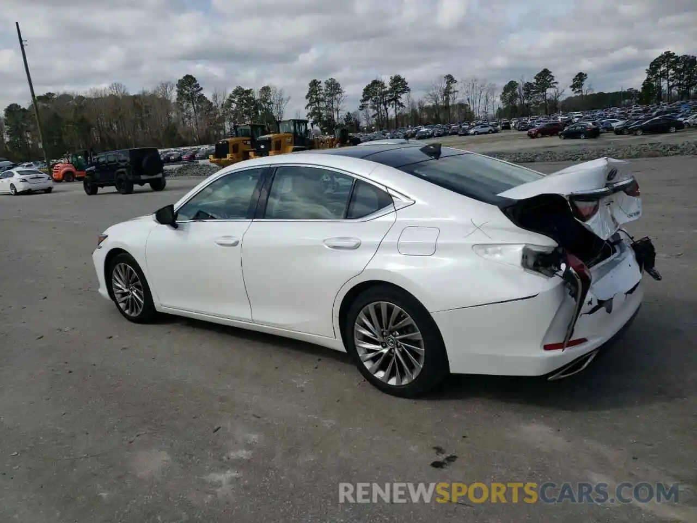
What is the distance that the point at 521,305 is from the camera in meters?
3.21

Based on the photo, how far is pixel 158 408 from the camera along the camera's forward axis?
4008 millimetres

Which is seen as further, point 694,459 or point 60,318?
point 60,318

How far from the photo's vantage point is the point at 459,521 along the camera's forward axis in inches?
105

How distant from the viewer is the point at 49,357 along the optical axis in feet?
16.9

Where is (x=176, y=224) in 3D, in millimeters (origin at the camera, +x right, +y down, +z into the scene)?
(-1531, -331, 5117)

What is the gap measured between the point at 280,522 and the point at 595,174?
2.63m

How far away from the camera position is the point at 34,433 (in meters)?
3.78

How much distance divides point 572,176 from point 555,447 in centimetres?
157

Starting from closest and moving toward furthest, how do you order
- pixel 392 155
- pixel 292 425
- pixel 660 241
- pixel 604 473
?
pixel 604 473 → pixel 292 425 → pixel 392 155 → pixel 660 241

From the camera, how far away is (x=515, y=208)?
11.4ft

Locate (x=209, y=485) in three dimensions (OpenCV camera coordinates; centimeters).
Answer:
(-74, 120, 308)

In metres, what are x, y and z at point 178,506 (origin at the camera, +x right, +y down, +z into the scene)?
(-0.87, 1.24, 2.93)

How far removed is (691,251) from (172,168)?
139 ft

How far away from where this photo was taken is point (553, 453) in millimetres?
3143

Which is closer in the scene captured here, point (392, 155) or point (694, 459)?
point (694, 459)

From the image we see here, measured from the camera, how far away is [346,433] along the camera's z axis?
11.5 ft

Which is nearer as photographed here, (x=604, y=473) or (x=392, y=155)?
(x=604, y=473)

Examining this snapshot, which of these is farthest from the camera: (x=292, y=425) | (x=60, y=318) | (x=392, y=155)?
(x=60, y=318)

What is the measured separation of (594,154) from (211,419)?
994 inches

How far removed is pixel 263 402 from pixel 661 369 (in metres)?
2.78

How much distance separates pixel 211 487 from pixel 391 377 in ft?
4.49

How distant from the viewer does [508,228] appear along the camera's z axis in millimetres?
3381
